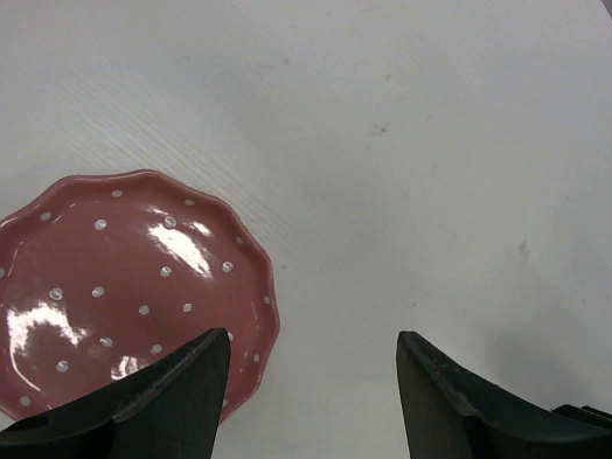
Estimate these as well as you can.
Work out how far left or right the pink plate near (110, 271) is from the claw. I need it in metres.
Should be 0.145 metres left.
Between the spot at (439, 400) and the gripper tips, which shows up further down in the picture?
The spot at (439, 400) is further down in the picture.
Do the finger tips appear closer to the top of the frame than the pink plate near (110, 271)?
No.
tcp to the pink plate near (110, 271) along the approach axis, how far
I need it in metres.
0.121 metres in the pointing direction.
